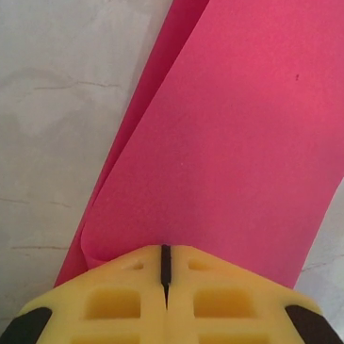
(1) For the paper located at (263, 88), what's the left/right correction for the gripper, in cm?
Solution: right by 2.6
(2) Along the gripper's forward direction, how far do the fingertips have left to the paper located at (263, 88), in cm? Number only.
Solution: 2.6
